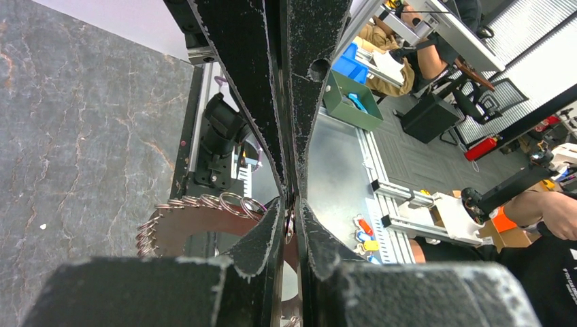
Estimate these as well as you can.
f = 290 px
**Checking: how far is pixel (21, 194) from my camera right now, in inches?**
Roughly 15.6 in

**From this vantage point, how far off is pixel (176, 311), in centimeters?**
Roughly 3.0 cm

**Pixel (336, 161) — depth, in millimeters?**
Roughly 823 mm

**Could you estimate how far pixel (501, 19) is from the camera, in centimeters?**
Roughly 392.6 cm

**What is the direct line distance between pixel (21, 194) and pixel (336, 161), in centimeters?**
Roughly 65.3 cm

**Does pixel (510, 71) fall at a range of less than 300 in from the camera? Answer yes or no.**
Yes

